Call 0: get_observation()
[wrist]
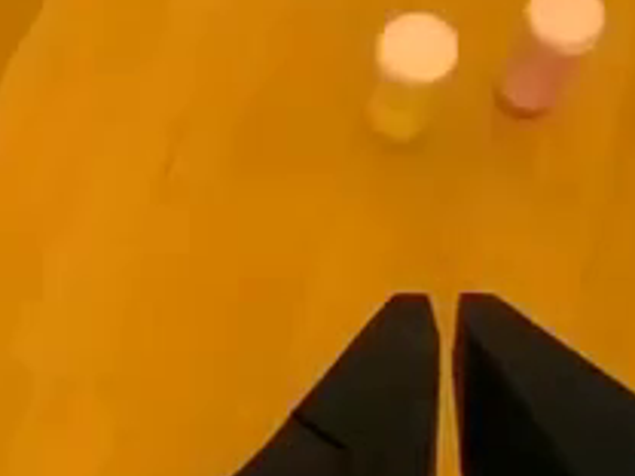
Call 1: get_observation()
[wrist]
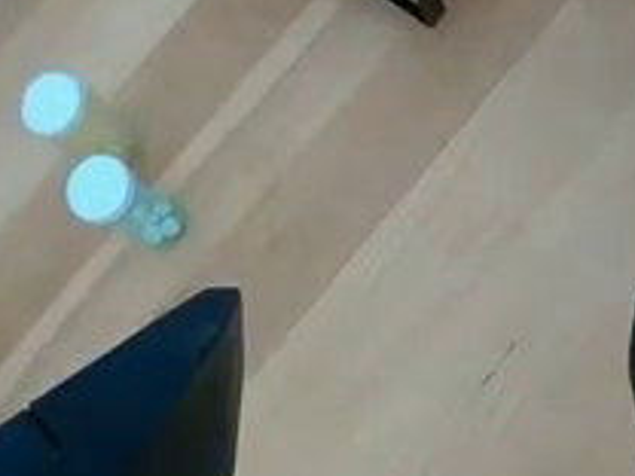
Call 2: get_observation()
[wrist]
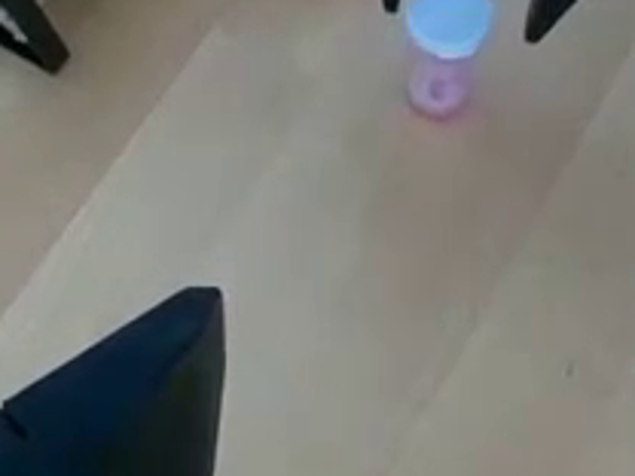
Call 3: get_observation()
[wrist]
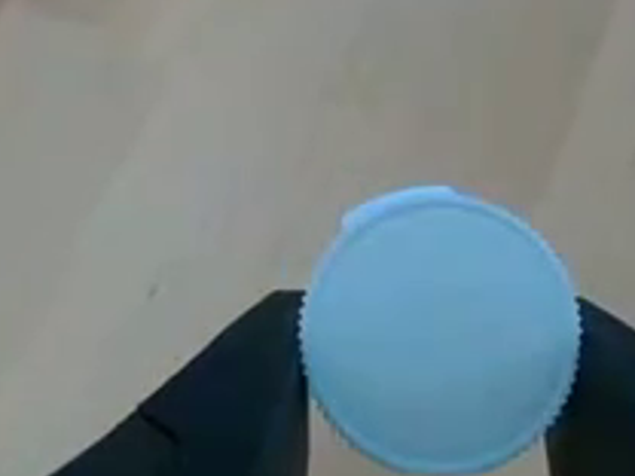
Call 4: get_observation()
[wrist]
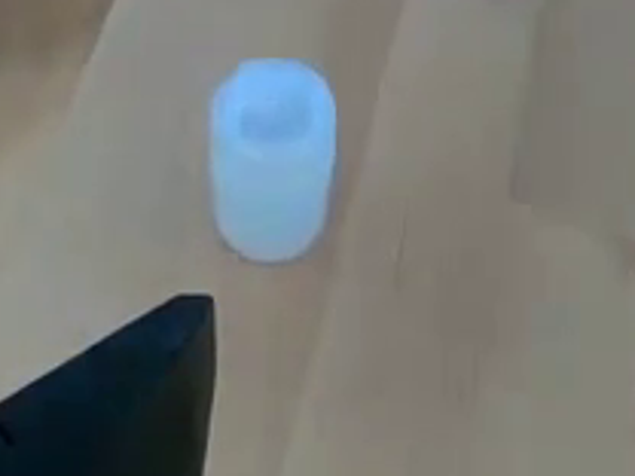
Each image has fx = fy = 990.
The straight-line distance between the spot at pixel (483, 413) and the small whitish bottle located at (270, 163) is 9.4 centimetres.
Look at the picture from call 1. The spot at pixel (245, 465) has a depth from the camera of 40.8 centimetres.
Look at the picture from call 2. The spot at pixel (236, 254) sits 34.7 centimetres from the camera.
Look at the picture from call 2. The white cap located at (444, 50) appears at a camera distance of 30.0 centimetres.
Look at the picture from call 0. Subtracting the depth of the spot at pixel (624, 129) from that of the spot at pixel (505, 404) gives -31.3 centimetres.
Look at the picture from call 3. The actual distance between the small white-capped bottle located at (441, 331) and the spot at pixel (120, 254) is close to 14.6 centimetres.
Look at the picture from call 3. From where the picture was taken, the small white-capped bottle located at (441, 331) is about 9.1 centimetres away.
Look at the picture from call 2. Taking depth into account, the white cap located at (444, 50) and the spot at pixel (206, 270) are 11.3 centimetres apart.
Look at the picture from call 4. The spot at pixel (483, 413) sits 27.7 centimetres from the camera.
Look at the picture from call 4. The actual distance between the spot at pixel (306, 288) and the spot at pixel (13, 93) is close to 11.2 centimetres.
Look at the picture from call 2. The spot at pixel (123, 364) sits 8.7 centimetres from the camera.
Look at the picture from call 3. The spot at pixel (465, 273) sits 9.1 centimetres from the camera.
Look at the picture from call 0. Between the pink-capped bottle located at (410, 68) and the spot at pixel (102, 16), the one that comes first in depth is the pink-capped bottle located at (410, 68).
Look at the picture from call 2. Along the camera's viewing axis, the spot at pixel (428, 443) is 32.5 centimetres out.
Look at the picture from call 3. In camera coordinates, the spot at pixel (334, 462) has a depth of 21.3 centimetres.
